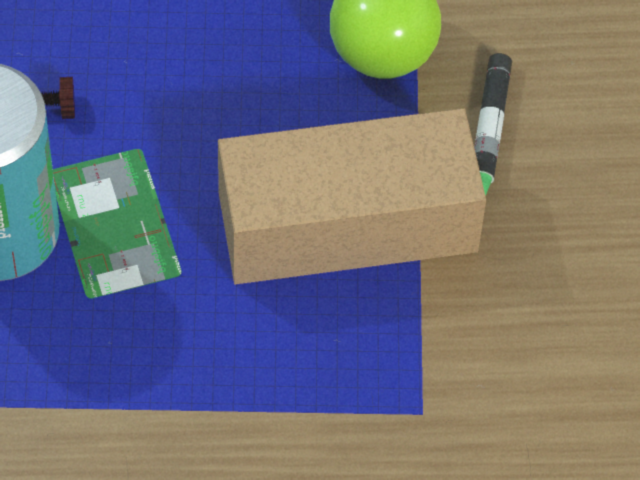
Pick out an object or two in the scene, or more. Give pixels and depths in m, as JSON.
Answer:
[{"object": "marker", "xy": [492, 116], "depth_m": 1.438}, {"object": "card", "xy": [115, 223], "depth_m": 1.410}]

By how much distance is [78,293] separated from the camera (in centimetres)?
138.8

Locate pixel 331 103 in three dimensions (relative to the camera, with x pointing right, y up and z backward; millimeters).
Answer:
(7, 78, -1455)

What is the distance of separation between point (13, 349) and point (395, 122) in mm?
240

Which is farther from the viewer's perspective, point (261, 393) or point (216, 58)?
point (216, 58)

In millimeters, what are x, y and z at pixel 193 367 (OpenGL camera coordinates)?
(-68, -68, -1367)

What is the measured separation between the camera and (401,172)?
1366mm

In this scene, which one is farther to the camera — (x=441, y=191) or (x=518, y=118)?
(x=518, y=118)

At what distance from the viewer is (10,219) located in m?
1.335

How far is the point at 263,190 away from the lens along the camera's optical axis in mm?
1358

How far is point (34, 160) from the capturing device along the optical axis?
130.8 centimetres

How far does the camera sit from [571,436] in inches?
53.24

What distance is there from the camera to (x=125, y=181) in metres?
1.424

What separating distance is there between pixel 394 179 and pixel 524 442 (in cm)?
15.6

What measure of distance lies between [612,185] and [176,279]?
252mm

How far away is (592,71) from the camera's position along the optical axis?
147.2 cm

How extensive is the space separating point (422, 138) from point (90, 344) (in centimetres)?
21.1
